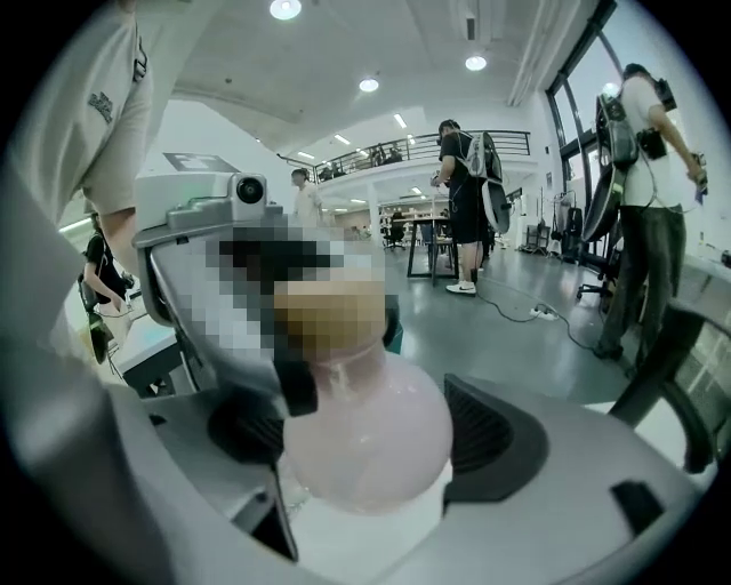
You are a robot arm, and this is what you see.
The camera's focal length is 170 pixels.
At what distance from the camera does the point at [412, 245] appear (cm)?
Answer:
219.4 cm
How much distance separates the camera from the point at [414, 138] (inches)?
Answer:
178.9 in
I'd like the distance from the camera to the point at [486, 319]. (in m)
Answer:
1.233 m
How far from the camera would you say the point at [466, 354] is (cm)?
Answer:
93.7 cm
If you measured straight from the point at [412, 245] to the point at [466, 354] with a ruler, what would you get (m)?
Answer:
1.610 m
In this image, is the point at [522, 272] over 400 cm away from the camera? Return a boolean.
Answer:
False
